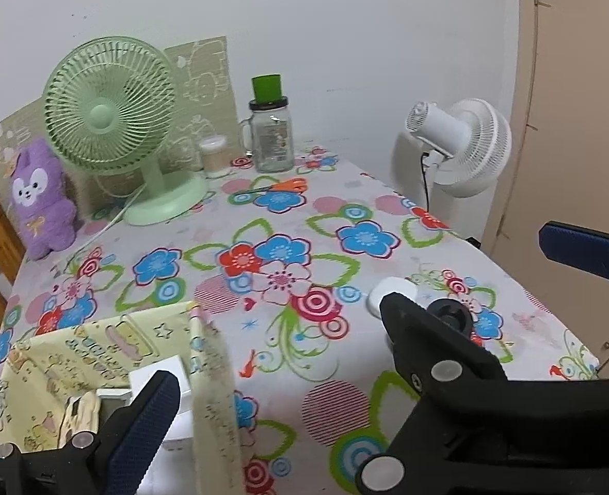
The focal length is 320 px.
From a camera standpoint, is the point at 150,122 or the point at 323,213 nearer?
the point at 150,122

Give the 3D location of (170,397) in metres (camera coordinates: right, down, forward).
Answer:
(-0.049, 0.053, 0.098)

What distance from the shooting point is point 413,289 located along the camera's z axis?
318mm

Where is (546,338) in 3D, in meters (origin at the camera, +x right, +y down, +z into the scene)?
(0.271, 0.091, 0.267)

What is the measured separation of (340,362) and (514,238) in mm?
1300

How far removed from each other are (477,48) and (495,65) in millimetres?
137

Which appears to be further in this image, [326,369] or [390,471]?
[326,369]

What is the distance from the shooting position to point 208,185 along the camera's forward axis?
1.915ft

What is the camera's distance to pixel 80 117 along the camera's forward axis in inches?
12.98

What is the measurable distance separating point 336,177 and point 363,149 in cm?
33.1

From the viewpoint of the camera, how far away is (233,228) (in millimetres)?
465

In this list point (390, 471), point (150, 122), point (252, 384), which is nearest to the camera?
point (390, 471)

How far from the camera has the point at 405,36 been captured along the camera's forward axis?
69.4 cm

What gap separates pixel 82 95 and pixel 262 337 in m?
0.40

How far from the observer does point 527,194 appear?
1062 millimetres

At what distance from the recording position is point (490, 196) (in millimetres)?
1251

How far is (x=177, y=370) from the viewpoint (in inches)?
8.26

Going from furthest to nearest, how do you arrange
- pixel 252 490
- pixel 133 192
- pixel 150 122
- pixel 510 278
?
pixel 133 192 > pixel 150 122 > pixel 510 278 > pixel 252 490

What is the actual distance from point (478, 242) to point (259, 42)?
4.378ft

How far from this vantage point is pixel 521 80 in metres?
0.88

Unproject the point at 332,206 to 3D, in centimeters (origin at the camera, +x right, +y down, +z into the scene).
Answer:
(4.3, -6.3, 48.9)

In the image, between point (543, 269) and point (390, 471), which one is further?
point (543, 269)

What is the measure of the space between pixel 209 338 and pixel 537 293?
1479 mm
